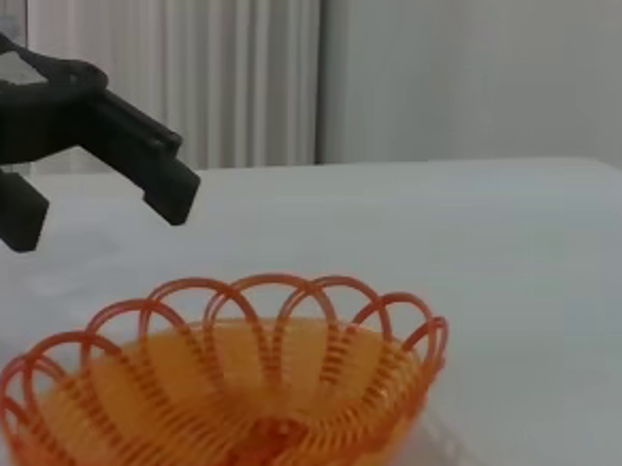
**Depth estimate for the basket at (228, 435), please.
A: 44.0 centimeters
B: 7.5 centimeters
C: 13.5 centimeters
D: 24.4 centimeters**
A: 44.0 centimeters

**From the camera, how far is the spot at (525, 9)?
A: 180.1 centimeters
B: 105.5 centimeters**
B: 105.5 centimeters

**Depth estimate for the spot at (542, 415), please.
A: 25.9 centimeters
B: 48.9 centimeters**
B: 48.9 centimeters

